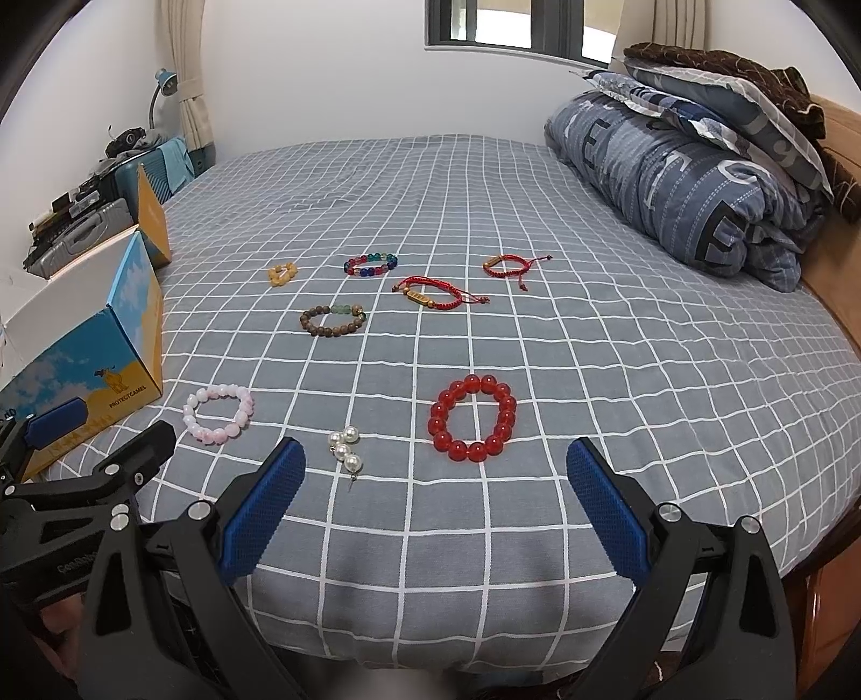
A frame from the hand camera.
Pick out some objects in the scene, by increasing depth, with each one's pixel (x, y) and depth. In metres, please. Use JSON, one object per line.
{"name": "pearl hair accessory", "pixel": [219, 436], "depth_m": 0.209}
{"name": "pearl hair accessory", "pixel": [339, 442], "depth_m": 0.221}
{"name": "red bead bracelet", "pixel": [443, 441], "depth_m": 0.231}
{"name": "brown bead bracelet", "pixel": [356, 310], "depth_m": 0.331}
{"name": "red braided bracelet", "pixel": [460, 296], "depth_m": 0.356}
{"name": "multicolored bead bracelet", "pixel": [389, 260], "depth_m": 0.434}

